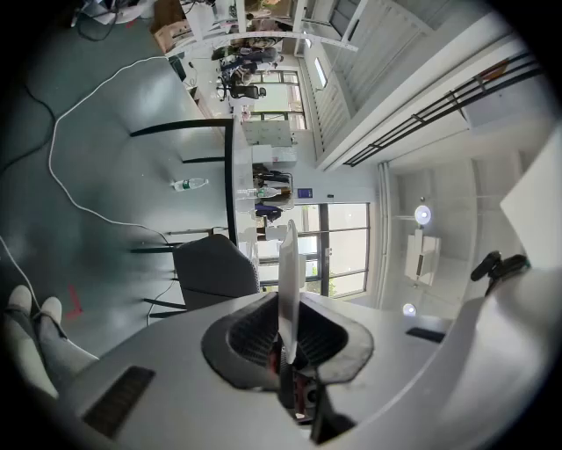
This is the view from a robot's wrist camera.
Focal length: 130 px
Q: how far away is pixel (165, 220) from the camera in this shot
Answer in feet.
A: 2.9 feet
Q: how far away is pixel (269, 156) from the camera in this shot
Answer in feet.
A: 10.6 feet
Q: how far away is pixel (336, 223) from the camera in this shot
Answer in feet.
A: 14.0 feet
Q: how far away is pixel (380, 266) from the camera in this shot
Answer in feet.
A: 12.8 feet
Q: how far away is pixel (353, 143) from the camera in this shot
Answer in feet.
A: 7.5 feet
Q: how far away is pixel (387, 140) from the camera in this shot
Answer in feet.
A: 7.2 feet
Q: distance camera pixel (402, 204)
Answer in feet.
A: 11.1 feet
Q: Between pixel (387, 140) and pixel (353, 143), how far is it (feet)?
A: 3.0 feet
